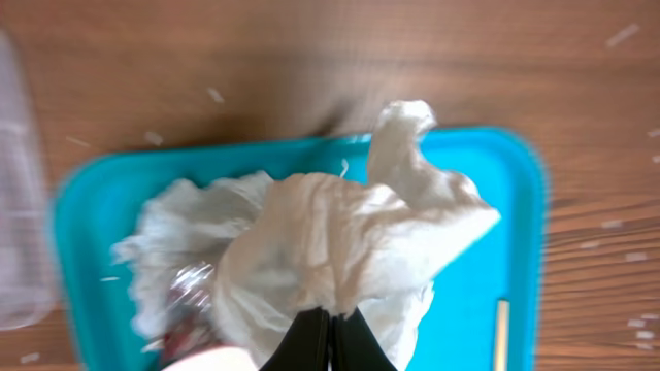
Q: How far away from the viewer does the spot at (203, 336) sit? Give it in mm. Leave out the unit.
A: 204
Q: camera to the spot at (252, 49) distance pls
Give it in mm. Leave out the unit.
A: 194
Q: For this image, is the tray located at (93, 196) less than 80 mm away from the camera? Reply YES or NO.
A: NO
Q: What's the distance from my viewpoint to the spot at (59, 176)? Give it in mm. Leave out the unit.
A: 197
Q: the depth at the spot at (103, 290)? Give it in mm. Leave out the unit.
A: 211
